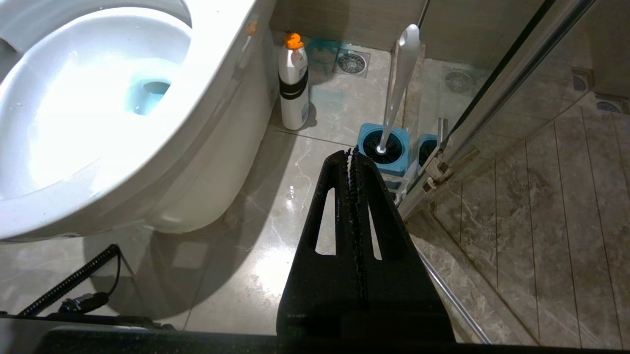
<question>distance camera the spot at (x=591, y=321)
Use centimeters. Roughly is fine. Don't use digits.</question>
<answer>Sixty-five centimetres</answer>
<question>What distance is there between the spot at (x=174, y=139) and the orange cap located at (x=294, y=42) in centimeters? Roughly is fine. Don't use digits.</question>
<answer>Thirty-six centimetres</answer>
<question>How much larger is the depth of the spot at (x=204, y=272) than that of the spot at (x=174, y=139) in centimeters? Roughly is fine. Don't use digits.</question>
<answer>Thirty-three centimetres</answer>
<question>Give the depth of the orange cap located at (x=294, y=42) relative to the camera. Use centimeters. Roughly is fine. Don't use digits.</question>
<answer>Sixty-two centimetres</answer>
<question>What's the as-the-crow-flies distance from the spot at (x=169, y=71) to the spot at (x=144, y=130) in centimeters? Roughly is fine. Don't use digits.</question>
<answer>Twenty-eight centimetres</answer>
